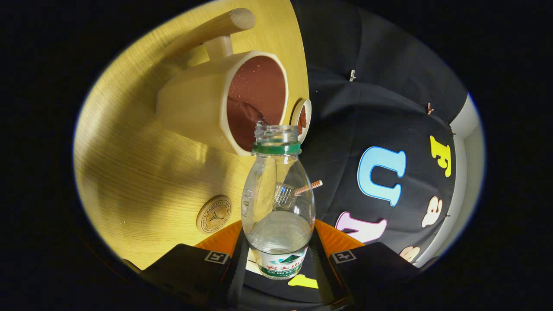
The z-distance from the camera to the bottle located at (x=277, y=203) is 0.087 m.
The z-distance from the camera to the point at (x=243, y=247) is 0.087 m.
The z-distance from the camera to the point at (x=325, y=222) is 0.559 m.
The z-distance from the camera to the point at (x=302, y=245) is 0.092 m.
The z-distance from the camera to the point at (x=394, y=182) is 0.541 m.
